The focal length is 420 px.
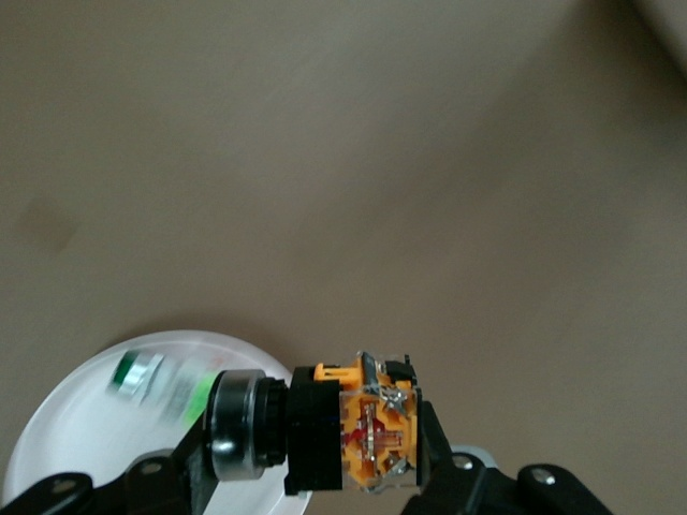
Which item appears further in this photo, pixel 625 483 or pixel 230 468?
pixel 625 483

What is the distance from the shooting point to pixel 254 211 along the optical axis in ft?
0.946

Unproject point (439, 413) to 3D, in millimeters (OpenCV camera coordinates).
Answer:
(75, 123, 336)

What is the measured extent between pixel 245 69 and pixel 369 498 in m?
0.331

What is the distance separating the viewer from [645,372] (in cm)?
38.8

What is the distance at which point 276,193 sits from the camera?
0.291 metres

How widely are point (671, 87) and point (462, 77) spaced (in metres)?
0.210

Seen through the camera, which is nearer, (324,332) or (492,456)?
(324,332)

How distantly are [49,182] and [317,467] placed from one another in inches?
9.59

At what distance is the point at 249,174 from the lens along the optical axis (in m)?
0.285

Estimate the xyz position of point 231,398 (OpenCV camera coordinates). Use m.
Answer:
(-0.037, 0.043, 0.132)

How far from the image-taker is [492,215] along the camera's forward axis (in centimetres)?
33.5

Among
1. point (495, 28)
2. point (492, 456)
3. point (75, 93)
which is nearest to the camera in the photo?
point (75, 93)

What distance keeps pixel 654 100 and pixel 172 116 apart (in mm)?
403

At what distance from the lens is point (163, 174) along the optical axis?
272mm

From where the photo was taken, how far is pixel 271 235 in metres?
0.292

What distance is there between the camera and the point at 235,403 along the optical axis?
0.428 ft
